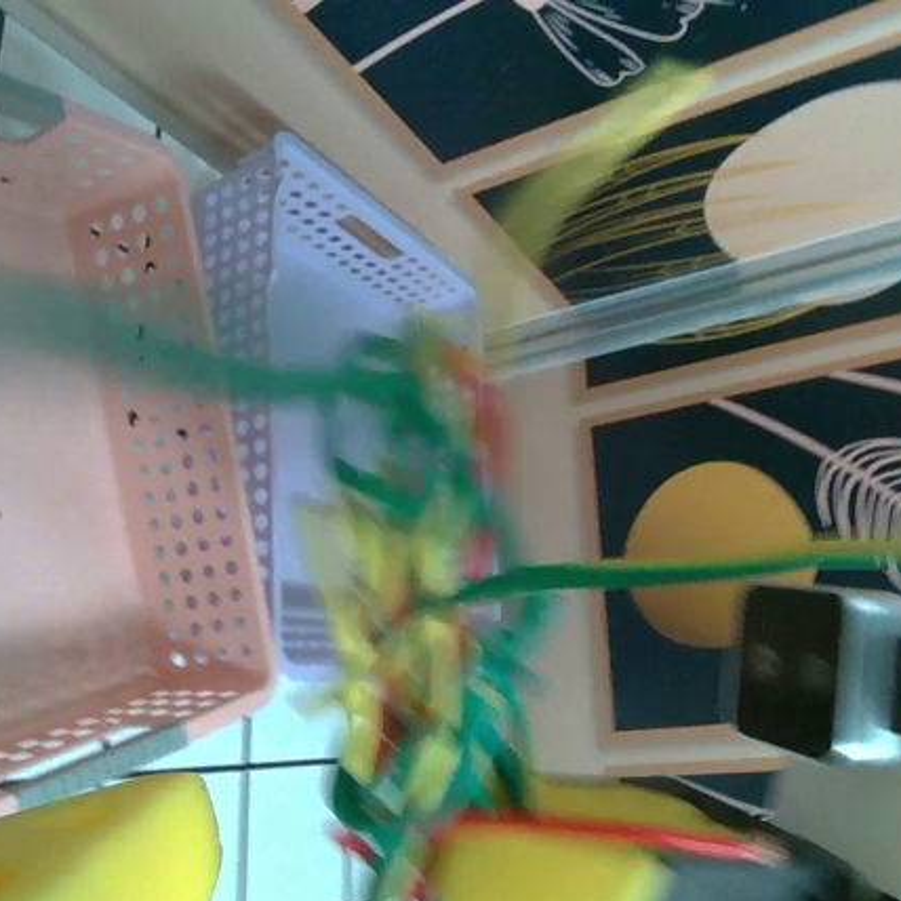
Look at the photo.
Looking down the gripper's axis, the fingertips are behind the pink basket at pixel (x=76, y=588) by 29.3 cm.
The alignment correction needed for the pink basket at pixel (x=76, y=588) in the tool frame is 25.0 cm to the left and 15.3 cm down.
